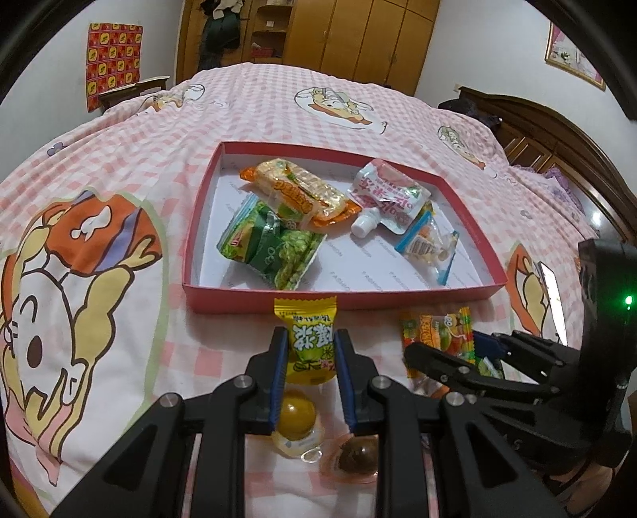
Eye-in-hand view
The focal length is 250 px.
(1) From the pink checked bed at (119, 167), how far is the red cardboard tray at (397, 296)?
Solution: It comes to 13.0 inches.
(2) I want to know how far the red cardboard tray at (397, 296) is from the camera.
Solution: I'd say 5.9 inches.
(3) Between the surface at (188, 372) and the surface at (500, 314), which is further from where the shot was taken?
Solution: The surface at (500, 314) is deeper.
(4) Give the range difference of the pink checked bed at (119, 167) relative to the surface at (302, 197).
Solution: By about 1.8 inches.
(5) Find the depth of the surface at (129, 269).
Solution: I'd estimate 5.5 inches.
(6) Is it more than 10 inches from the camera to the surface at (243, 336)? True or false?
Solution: false
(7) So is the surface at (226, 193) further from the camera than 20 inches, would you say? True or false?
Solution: false
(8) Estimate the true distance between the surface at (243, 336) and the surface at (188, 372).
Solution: Roughly 1.6 inches in a straight line.
